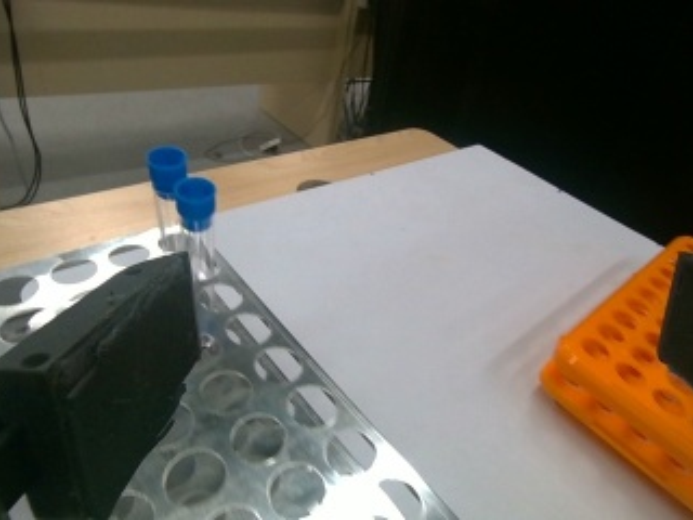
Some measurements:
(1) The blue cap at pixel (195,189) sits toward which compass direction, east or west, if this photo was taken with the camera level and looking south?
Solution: east
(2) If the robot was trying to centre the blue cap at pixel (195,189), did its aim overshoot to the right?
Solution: yes
